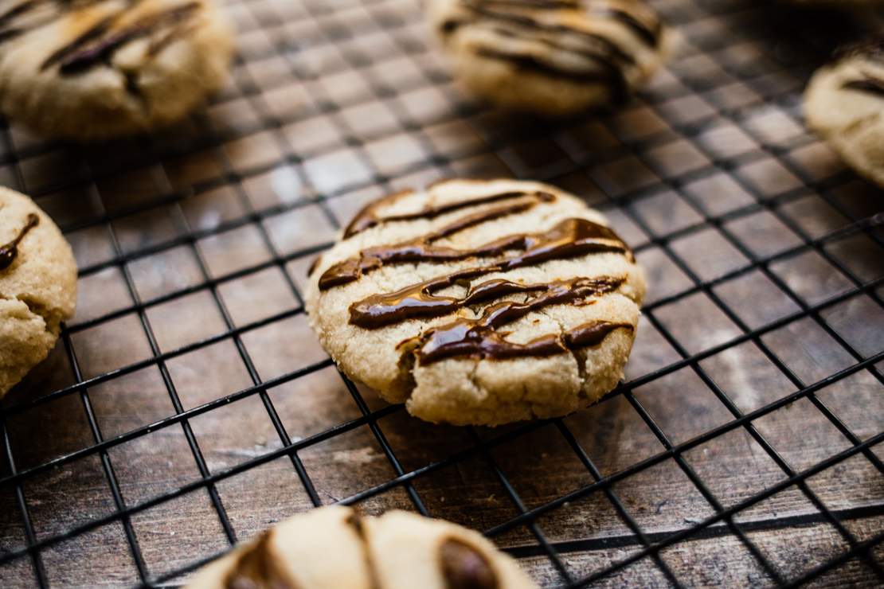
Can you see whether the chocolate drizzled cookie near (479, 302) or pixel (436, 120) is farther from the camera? Pixel (436, 120).
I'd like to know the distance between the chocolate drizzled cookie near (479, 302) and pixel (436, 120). 9.6cm.
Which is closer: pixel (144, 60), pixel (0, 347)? Pixel (0, 347).
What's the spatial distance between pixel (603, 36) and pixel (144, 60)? 11.2cm.
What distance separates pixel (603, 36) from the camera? 26.3cm.
